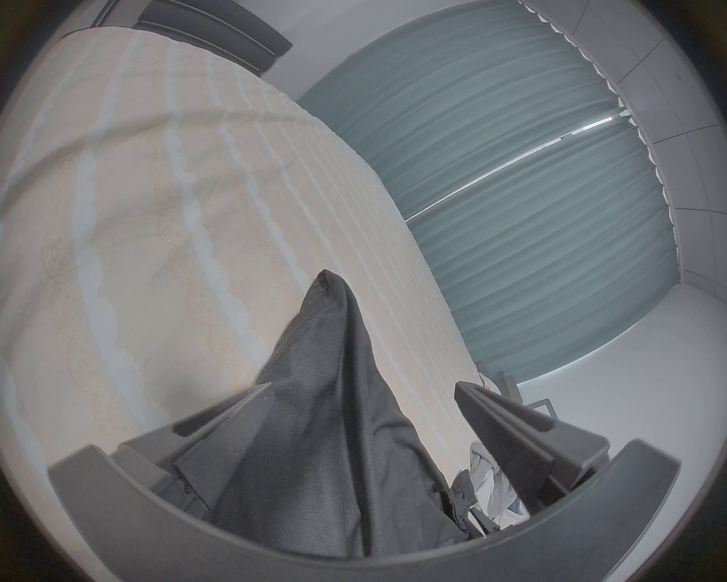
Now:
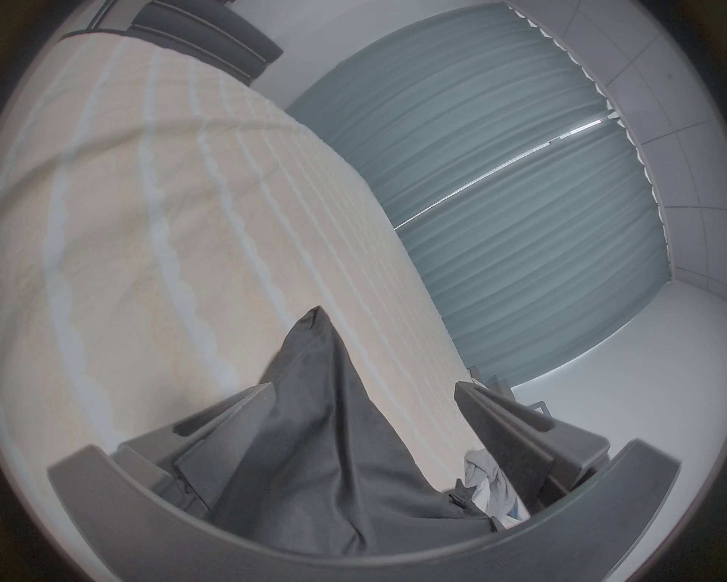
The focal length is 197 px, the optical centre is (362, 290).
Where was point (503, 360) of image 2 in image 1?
[510, 356]
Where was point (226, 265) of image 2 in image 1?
[255, 247]
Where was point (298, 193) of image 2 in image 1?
[316, 183]
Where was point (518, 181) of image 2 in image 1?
[528, 176]
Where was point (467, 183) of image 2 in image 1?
[477, 178]
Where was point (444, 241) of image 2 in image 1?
[453, 235]
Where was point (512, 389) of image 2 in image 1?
[518, 385]
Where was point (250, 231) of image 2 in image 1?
[275, 217]
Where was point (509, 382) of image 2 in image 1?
[516, 378]
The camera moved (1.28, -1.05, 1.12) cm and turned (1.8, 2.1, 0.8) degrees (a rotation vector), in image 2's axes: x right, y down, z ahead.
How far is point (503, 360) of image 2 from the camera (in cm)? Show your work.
In image 1: (510, 356)
Lens distortion: too large to triangulate
Depth ~ 136.4 cm
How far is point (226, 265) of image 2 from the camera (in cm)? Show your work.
In image 1: (255, 247)
Lens distortion: too large to triangulate
Depth ~ 14.0 cm
